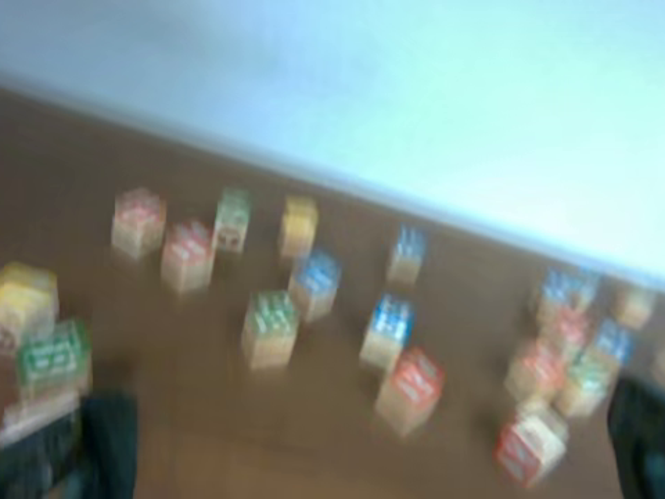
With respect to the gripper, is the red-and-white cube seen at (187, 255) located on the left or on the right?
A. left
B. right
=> A
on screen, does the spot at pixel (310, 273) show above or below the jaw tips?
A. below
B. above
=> B
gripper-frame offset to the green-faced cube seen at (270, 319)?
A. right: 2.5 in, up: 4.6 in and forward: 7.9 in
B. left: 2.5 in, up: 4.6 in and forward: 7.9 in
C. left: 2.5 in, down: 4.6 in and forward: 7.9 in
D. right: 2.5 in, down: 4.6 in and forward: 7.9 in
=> C
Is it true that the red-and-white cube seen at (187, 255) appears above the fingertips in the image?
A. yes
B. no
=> A
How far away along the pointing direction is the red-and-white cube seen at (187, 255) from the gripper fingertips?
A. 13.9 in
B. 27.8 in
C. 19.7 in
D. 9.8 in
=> D
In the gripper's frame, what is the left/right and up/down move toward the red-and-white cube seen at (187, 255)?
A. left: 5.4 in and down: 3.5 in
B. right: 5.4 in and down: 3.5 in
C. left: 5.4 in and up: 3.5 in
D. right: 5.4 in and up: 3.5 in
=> A
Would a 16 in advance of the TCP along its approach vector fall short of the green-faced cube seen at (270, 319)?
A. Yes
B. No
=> B
